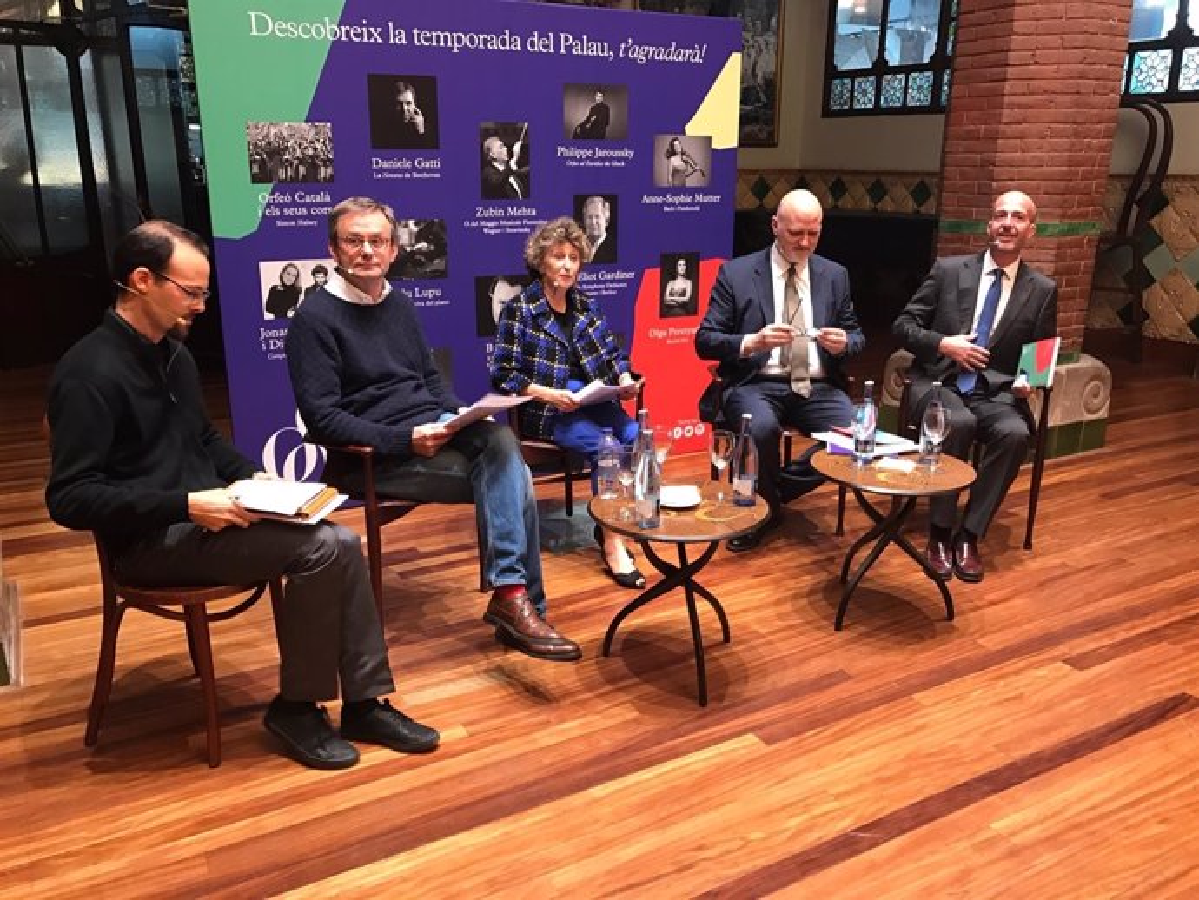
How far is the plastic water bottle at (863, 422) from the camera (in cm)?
328.3
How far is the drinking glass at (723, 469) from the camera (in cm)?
302.9
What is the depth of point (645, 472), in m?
2.771
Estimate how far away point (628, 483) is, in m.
2.959
